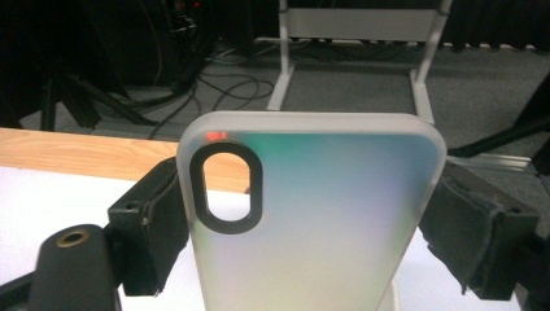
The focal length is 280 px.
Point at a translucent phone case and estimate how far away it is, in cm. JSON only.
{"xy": [311, 214], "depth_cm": 7.7}
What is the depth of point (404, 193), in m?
0.075
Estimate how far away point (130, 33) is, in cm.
132.0
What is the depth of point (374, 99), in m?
1.536
